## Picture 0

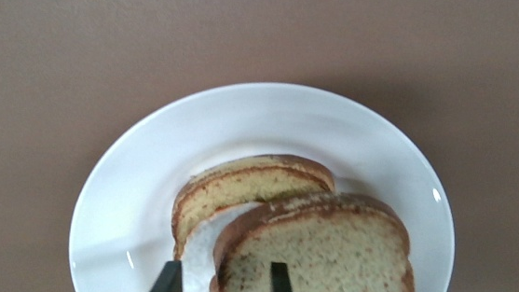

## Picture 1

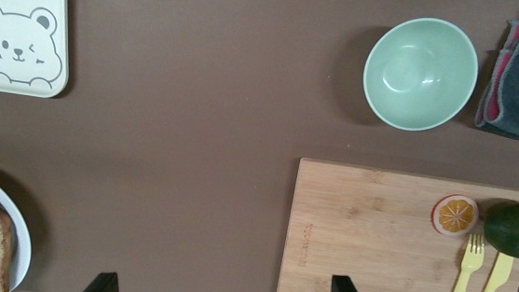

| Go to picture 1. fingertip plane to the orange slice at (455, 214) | 11.6 inches |
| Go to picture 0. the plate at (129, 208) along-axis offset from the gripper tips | 1.8 inches |
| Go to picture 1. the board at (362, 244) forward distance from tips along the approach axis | 12.4 inches |
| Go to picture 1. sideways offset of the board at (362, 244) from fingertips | 6.5 inches to the right |
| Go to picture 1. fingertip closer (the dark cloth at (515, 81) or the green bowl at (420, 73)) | The green bowl |
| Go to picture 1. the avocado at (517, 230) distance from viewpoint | 16.2 inches |
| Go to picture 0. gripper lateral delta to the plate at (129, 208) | 2.3 inches to the left |
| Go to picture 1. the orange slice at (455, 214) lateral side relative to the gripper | Right |
